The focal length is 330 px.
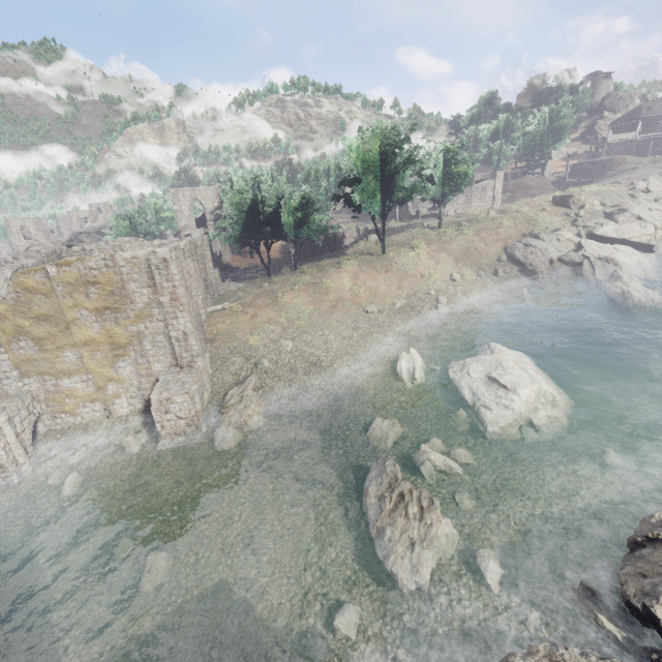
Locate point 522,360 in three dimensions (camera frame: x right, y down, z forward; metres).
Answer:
(11.65, 1.79, 20.09)

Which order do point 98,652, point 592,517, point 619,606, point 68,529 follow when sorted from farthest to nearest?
point 68,529 → point 592,517 → point 98,652 → point 619,606

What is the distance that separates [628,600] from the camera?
8.04 meters

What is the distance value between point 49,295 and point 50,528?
11.4 metres

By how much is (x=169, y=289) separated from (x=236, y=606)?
49.9 ft

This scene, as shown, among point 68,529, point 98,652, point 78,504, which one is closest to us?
point 98,652

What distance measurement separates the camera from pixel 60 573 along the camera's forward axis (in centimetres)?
1320

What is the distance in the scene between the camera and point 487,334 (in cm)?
2595

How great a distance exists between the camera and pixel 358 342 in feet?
82.2

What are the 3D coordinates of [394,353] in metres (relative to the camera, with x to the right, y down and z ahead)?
(4.60, 1.61, 23.94)

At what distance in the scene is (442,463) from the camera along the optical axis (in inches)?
568

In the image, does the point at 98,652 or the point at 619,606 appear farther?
the point at 98,652

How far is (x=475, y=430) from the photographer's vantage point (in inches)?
666

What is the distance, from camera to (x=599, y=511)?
39.4ft

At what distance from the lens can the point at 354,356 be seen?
2362 cm

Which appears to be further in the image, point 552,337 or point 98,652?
point 552,337

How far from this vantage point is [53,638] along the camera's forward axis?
1120 cm

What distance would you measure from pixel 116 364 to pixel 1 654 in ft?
40.7

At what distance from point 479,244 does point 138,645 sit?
1567 inches

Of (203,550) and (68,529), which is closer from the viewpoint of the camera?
(203,550)

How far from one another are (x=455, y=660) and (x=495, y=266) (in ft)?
111

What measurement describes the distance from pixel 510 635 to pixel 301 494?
331 inches

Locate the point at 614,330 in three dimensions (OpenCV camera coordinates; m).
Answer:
(22.22, -0.04, 25.91)
